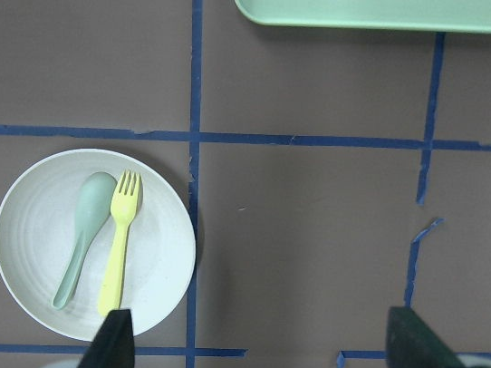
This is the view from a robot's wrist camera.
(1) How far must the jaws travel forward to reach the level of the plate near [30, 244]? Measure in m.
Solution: 0.273
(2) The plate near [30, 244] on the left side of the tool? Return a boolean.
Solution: True
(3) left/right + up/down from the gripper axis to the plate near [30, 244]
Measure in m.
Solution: left by 0.224 and down by 0.049
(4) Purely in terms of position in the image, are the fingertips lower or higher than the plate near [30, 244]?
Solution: Lower
